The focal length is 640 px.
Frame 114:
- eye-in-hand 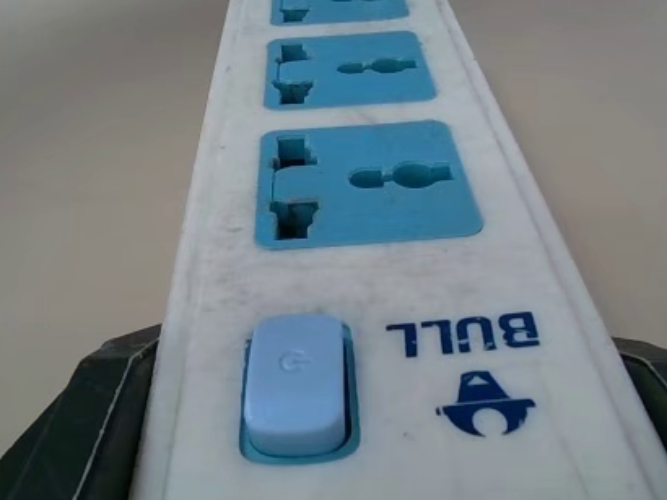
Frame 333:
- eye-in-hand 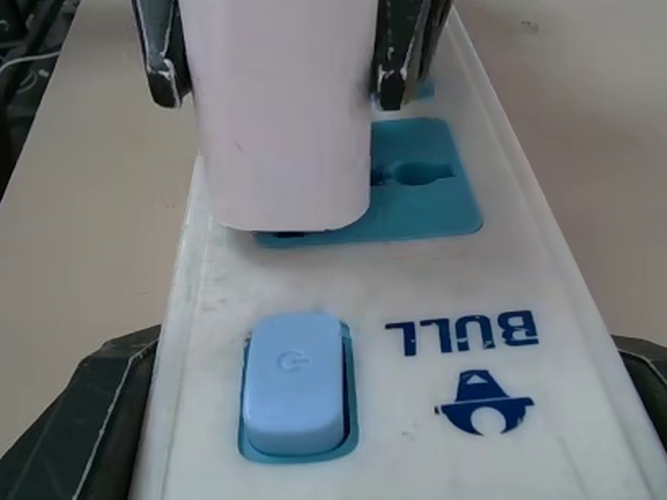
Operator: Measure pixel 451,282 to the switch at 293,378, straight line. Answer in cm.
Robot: Around 2.6 cm
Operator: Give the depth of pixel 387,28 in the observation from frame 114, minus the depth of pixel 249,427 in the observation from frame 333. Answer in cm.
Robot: 8.0 cm
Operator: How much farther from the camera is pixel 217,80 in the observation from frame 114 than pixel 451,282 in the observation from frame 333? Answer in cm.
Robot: 4.9 cm
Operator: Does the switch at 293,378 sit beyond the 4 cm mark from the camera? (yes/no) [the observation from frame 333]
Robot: Yes
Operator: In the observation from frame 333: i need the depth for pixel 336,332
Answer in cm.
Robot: Around 7.4 cm
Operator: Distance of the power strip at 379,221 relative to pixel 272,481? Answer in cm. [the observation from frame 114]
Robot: Around 4.2 cm
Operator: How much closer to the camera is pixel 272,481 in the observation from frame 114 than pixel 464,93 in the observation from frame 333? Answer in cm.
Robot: 5.9 cm
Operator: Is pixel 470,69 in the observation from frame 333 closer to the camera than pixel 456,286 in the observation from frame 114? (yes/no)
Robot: No
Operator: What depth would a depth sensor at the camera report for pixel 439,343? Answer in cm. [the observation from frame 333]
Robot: Around 7.6 cm
